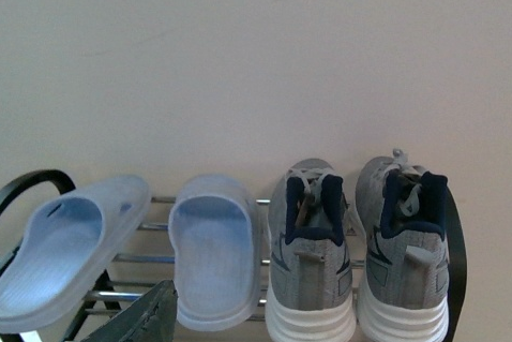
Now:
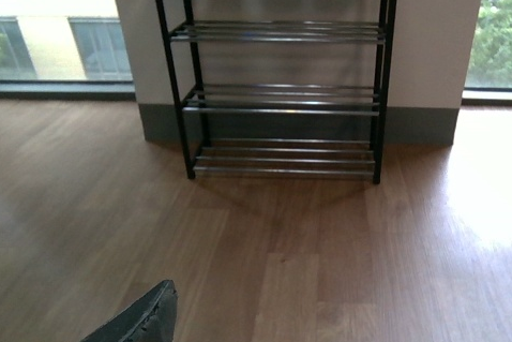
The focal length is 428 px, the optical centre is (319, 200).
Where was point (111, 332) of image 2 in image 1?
on the gripper
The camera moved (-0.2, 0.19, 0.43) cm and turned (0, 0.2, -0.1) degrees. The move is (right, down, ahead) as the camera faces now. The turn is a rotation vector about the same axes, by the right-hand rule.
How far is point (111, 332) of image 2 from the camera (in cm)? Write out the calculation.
Match in image 1: it moves with the camera, so can't triangulate
Depth: about 7.7 cm
